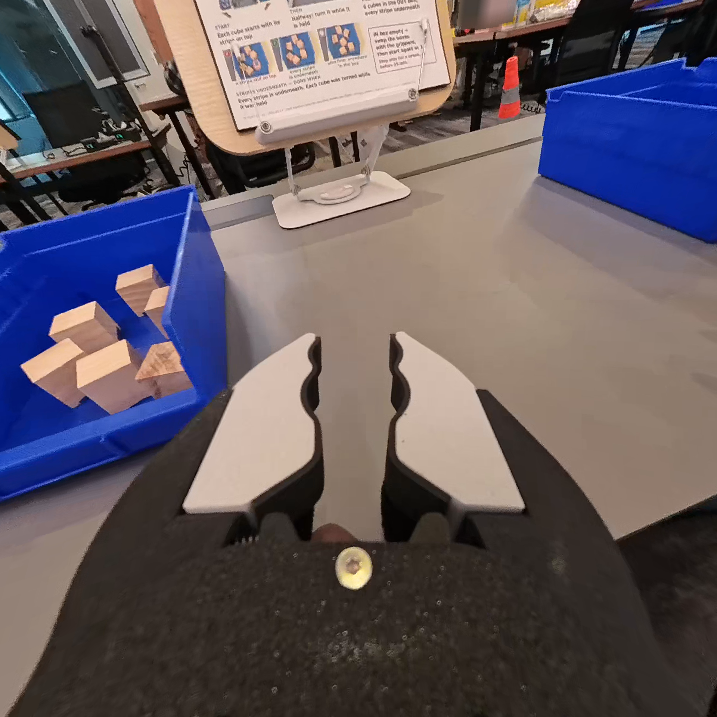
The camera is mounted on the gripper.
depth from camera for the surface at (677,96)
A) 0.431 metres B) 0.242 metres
A
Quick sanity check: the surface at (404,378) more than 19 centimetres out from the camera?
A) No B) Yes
A
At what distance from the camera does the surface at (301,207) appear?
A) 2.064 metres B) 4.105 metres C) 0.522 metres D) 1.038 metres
C
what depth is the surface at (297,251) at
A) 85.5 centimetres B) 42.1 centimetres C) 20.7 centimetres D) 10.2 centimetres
B
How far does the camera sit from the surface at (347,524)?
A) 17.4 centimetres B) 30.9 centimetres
A
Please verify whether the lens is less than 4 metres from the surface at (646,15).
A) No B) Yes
B
